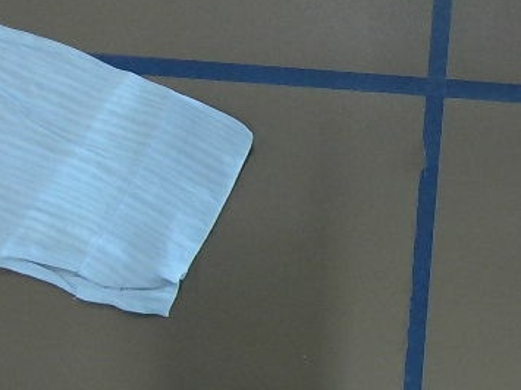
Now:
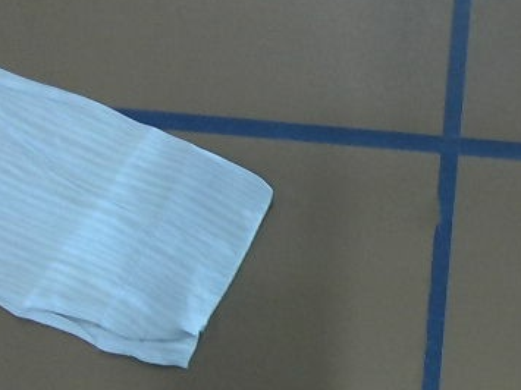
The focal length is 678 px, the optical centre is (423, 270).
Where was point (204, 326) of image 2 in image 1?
[185, 274]
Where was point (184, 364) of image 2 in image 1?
[165, 312]
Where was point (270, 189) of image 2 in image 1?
[250, 134]
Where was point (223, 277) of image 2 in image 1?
[203, 225]
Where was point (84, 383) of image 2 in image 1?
[63, 334]
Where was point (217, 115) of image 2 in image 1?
[196, 58]
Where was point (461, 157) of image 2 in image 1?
[447, 100]
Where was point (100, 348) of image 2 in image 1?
[79, 297]
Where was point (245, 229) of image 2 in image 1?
[225, 175]
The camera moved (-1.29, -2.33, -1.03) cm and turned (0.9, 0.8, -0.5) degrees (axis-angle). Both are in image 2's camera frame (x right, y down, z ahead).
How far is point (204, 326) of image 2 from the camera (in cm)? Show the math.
In image 1: (185, 274)
Lens distortion: small
With the camera's turn undone = (185, 274) rotated by (-0.9, -0.8, 0.5) degrees = (174, 283)
Shift in y = 283 - 326 = -43 px
Pixels from centre = 283 - 270 = 13 px
Depth = (focal length · move down - pixels from centre · move ahead) / shift = (678 · (-2.33) - 13 · (-1.03)) / (-43) = (-1579.74 - (-13.39)) / (-43) = -1566.35 / (-43) = 36.4 cm
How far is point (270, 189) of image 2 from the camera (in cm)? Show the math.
In image 1: (250, 134)
Lens distortion: small
With the camera's turn undone = (250, 134) rotated by (-0.9, -0.8, 0.5) degrees = (242, 143)
Shift in y = 143 - 189 = -46 px
Pixels from centre = 143 - 270 = -127 px
Depth = (focal length · move down - pixels from centre · move ahead) / shift = (678 · (-2.33) - (-127) · (-1.03)) / (-46) = (-1579.74 - 130.81) / (-46) = -1710.55 / (-46) = 37.2 cm
